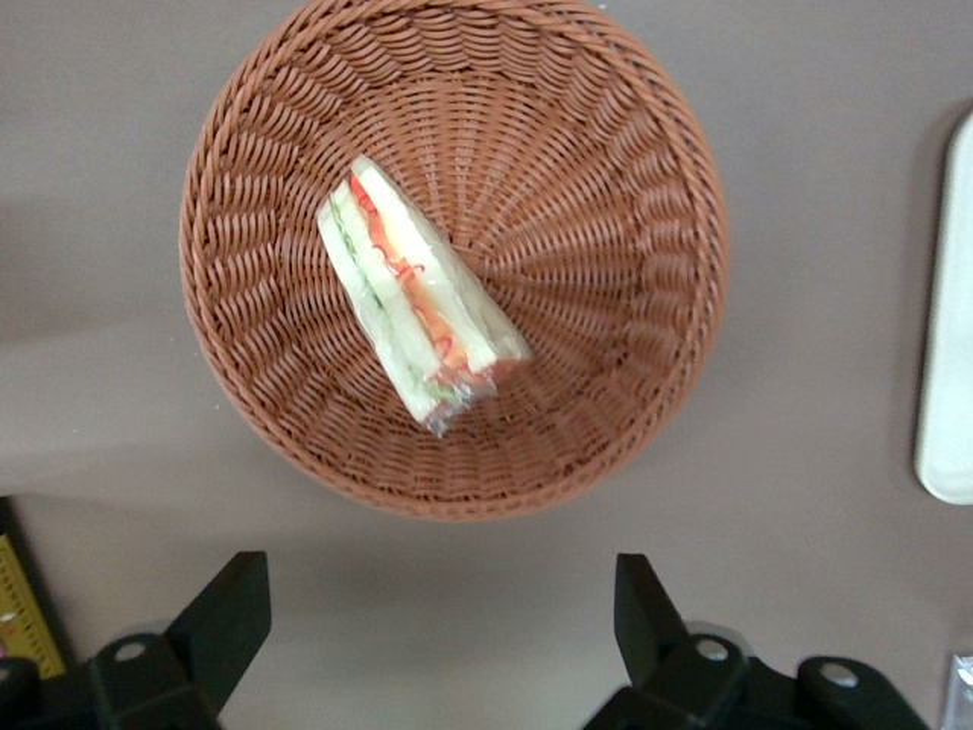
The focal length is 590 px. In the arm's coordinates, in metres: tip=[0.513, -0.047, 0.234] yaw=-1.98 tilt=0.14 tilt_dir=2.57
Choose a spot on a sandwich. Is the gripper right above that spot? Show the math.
Sandwich: at (414, 292)
Going straight down, the gripper lands at: (477, 348)
Offset right in the picture ≈ -0.025 m
Offset up in the picture ≈ 0.053 m
Picture right, in the arm's axes = (cos(yaw), sin(yaw)) = (cos(-1.98), sin(-1.98)) = (-0.398, -0.917)
Picture up, in the arm's axes = (-sin(yaw), cos(yaw)) = (0.917, -0.398)
Move = offset right * picture right + offset up * picture up = -0.025 * (-0.398, -0.917) + 0.053 * (0.917, -0.398) = (0.059, 0.002) m
New position = tip + move = (0.513, -0.047) + (0.059, 0.002) = (0.572, -0.045) m
Length of the move = sqrt(0.059^2 + 0.002^2) = 0.059 m
Lined up (within 0.02 m)? 0.059 >= 0.02, so no
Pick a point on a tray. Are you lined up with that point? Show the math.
Tray: at (949, 336)
Going straight down, the gripper lands at: (477, 348)
Offset right in the picture ≈ 0.303 m
Offset up in the picture ≈ 0.006 m
Picture right, in the arm's axes = (cos(yaw), sin(yaw)) = (cos(-1.98), sin(-1.98)) = (-0.398, -0.917)
Picture up, in the arm's axes = (-sin(yaw), cos(yaw)) = (0.917, -0.398)
Move = offset right * picture right + offset up * picture up = 0.303 * (-0.398, -0.917) + 0.006 * (0.917, -0.398) = (-0.115, -0.280) m
New position = tip + move = (0.513, -0.047) + (-0.115, -0.280) = (0.398, -0.327) m
Length of the move = sqrt((-0.115)^2 + (-0.280)^2) = 0.303 m
Lined up (within 0.02 m)? 0.303 >= 0.02, so no
